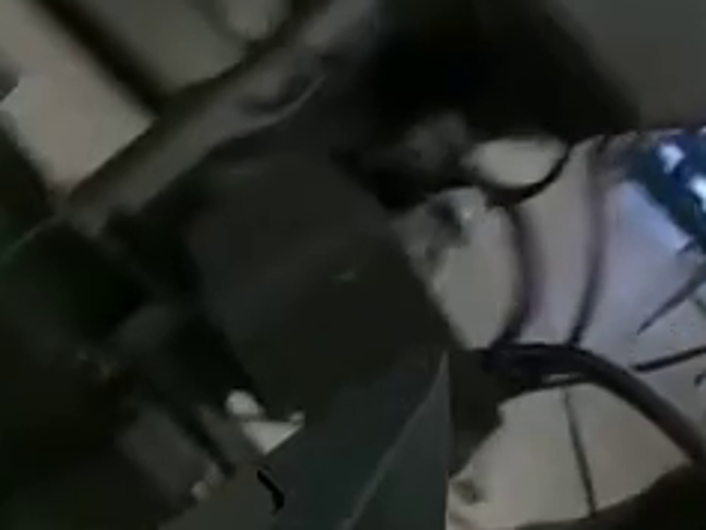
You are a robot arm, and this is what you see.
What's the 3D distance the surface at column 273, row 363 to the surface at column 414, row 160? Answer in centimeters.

The distance from the surface at column 273, row 363 to the surface at column 414, row 160 is 7 cm.

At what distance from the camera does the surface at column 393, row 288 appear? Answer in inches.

From the lens, the surface at column 393, row 288 is about 7 in away.

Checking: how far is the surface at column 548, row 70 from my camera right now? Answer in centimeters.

The surface at column 548, row 70 lies at roughly 18 cm from the camera.

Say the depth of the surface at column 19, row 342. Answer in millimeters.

The distance between the lens and the surface at column 19, row 342 is 192 mm.

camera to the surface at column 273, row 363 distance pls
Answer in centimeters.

The surface at column 273, row 363 appears at a camera distance of 18 cm.

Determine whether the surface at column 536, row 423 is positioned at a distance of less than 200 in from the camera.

Yep.

